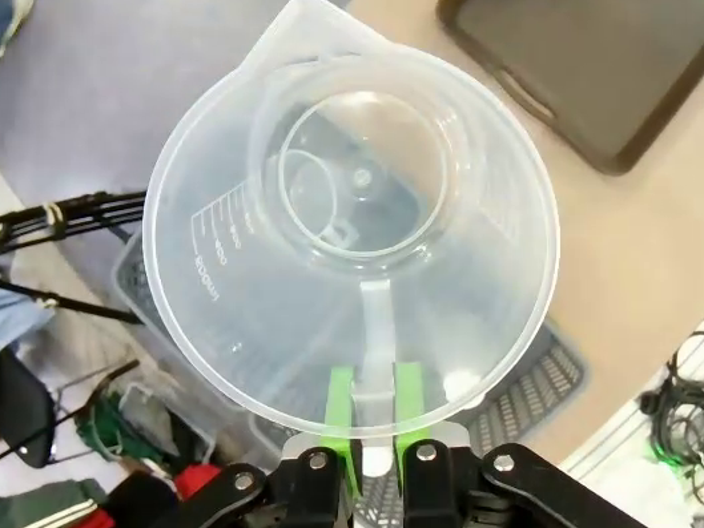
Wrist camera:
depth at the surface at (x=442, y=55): 0.522 meters
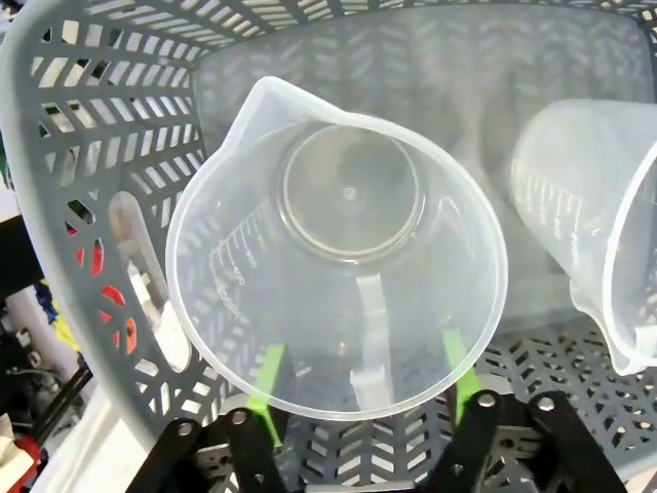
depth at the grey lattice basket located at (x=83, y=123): 0.110 meters
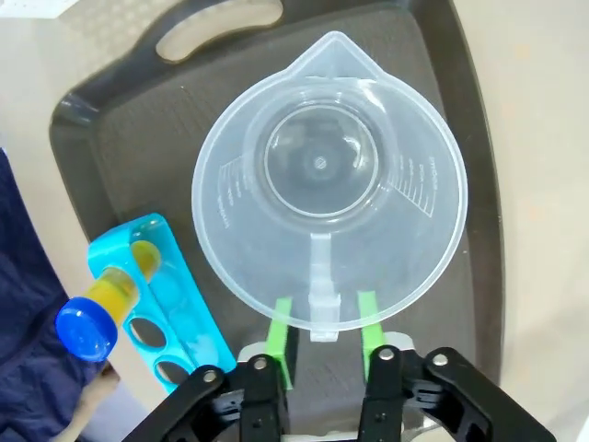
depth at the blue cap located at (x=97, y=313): 0.139 meters
